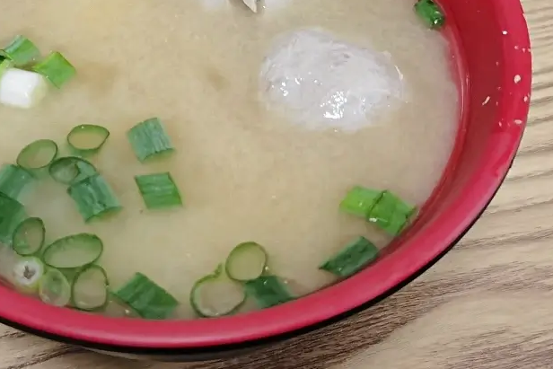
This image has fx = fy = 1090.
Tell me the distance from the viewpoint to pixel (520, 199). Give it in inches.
8.9 inches
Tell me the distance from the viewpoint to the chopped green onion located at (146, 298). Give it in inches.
7.9 inches
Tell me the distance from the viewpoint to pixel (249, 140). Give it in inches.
8.8 inches
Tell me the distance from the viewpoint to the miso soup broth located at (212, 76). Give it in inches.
9.3 inches
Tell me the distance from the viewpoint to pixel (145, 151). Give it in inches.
8.7 inches
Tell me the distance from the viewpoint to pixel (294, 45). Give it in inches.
9.2 inches
